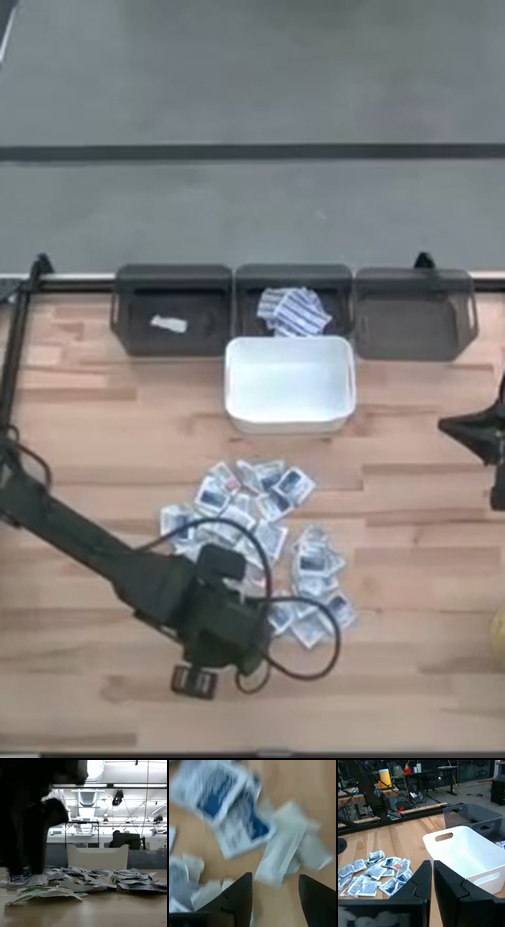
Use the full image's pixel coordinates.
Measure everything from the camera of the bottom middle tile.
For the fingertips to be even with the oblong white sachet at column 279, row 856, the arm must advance 2 centimeters.
